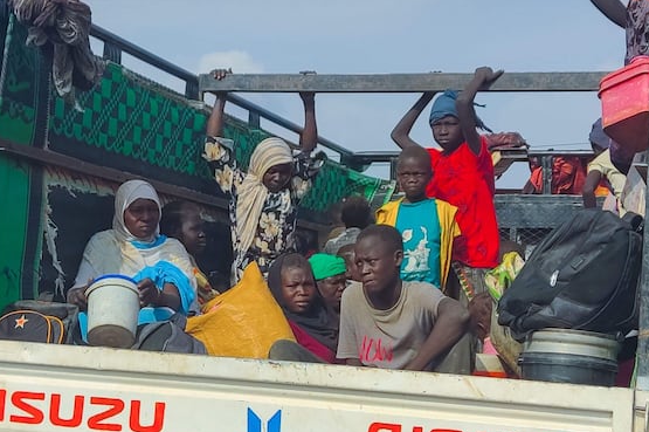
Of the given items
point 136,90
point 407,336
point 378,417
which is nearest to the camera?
point 378,417

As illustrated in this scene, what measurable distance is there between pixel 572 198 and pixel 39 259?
3.51 m

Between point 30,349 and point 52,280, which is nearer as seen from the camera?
point 30,349

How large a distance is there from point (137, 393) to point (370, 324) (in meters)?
0.81

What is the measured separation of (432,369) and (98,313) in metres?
0.99

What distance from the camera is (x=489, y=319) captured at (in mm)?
3731

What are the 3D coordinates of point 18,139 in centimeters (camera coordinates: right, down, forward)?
(-101, -25, 338)

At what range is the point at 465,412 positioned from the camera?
2.44 metres

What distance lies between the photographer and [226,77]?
5.10 meters

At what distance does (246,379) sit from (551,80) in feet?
8.67

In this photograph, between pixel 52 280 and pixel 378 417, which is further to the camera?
pixel 52 280

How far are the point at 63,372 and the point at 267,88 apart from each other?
2422 mm

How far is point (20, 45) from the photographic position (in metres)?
3.31

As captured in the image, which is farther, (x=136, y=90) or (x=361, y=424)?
(x=136, y=90)

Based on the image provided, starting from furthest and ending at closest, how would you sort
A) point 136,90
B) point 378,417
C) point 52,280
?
point 136,90 → point 52,280 → point 378,417

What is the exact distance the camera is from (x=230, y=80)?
16.7ft

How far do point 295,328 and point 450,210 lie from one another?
0.92m

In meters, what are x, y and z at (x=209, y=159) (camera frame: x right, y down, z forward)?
(-0.54, -0.26, 4.85)

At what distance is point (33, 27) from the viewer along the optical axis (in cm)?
323

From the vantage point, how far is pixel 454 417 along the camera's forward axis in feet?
8.04

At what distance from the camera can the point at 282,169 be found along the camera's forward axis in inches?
186

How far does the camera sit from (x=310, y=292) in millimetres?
3928

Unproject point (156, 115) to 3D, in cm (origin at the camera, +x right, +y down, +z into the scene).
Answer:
(-75, -45, 460)
